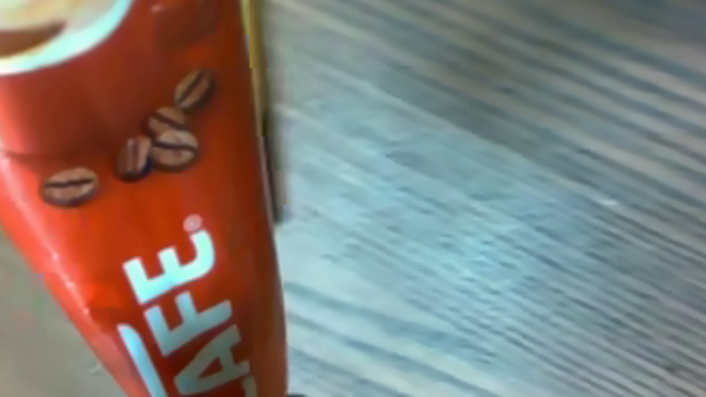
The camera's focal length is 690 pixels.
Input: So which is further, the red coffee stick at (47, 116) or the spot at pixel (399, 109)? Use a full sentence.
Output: Of the pair the red coffee stick at (47, 116) and the spot at pixel (399, 109), the one farther out is the spot at pixel (399, 109).
